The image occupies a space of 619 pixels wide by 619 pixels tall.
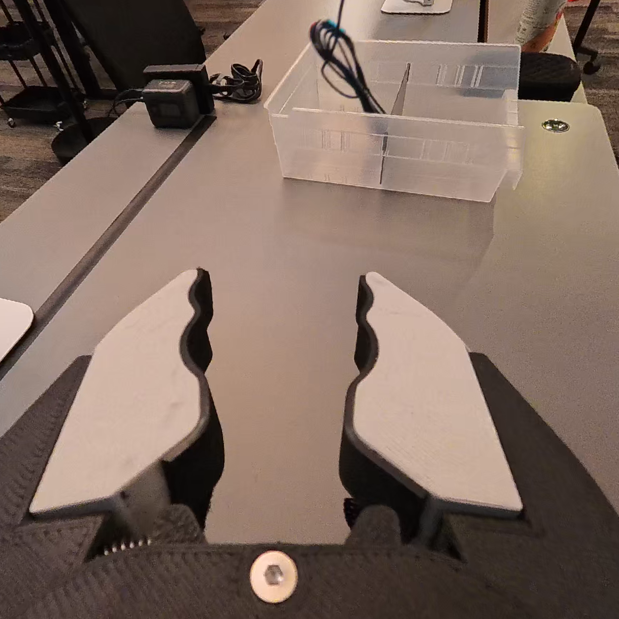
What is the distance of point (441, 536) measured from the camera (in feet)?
0.208

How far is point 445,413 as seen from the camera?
79 mm

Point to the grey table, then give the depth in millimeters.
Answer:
(274, 218), 489 millimeters

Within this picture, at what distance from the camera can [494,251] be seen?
44.1 cm

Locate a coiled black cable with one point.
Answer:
(238, 80)

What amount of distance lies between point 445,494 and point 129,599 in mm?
47

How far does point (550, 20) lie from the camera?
744 millimetres

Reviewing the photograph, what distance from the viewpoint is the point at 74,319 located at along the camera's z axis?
1.312 ft

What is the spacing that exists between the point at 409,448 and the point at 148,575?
4.5 centimetres

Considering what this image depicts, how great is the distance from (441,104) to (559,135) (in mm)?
167

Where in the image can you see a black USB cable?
(335, 60)

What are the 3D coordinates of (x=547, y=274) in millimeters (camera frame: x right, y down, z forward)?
(239, -35, 418)

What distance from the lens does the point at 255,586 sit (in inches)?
1.97

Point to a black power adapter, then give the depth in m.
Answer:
(172, 100), 0.599 m

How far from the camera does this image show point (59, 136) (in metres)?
1.880

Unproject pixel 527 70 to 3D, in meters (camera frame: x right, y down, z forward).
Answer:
(0.365, -0.405, 0.687)

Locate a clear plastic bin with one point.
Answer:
(396,156)

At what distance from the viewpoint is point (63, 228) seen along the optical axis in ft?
1.613

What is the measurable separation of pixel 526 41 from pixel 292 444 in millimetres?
884
